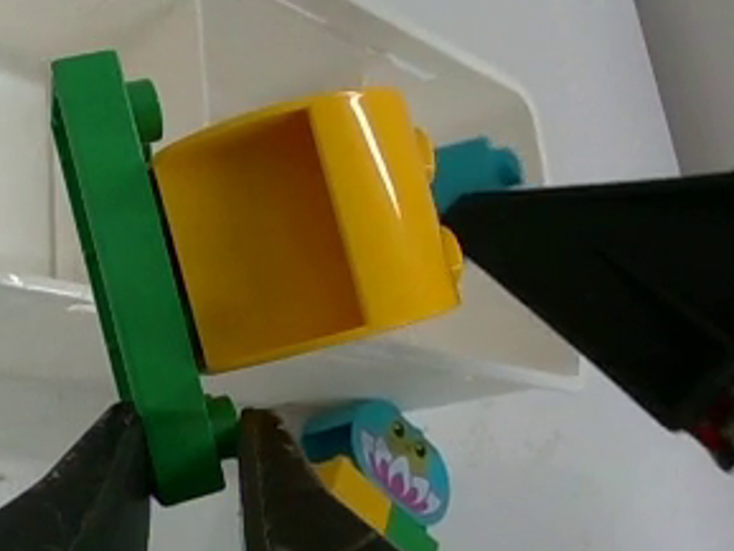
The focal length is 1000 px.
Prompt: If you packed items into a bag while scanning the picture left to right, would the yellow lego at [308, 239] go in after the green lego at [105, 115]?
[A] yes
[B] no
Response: A

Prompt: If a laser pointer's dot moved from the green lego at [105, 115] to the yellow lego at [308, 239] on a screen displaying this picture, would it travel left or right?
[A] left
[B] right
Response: B

